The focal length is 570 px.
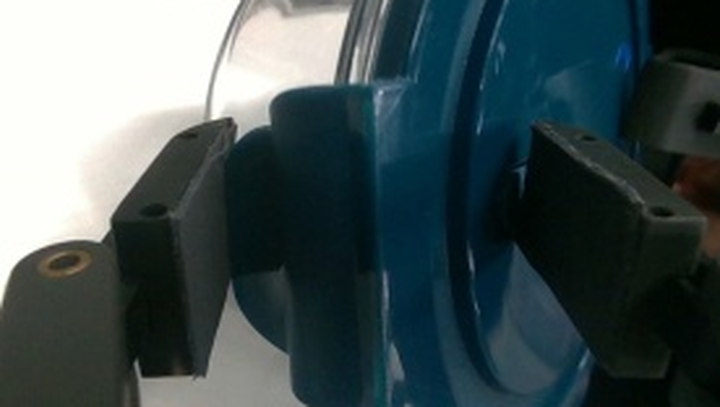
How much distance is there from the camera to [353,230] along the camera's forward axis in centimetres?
8.9

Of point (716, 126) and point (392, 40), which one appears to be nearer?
point (392, 40)

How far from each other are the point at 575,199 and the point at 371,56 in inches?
1.58

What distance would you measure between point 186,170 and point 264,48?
74 mm

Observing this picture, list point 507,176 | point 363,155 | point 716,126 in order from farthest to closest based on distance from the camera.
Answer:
1. point 716,126
2. point 507,176
3. point 363,155

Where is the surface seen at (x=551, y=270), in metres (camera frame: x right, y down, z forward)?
(0.034, 0.012, 0.101)

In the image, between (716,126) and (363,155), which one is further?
(716,126)

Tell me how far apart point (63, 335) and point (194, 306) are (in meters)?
0.022

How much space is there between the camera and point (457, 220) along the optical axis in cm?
10.1

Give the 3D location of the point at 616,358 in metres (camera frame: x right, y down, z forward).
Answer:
(0.038, 0.023, 0.086)

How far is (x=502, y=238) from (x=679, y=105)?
80 mm

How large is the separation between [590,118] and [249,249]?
114mm

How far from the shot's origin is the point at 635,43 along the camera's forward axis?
0.189 m

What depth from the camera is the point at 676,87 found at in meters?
0.158

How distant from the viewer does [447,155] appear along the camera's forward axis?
9.7cm

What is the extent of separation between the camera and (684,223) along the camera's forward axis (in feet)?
0.253

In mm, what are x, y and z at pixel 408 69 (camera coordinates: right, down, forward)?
(7, -21, 87)

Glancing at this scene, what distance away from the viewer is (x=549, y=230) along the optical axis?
10.1 cm

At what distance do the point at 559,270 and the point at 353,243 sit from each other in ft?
0.120

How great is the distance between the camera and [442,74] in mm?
92

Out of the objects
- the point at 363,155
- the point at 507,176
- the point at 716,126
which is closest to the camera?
the point at 363,155

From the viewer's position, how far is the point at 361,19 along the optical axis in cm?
9.2
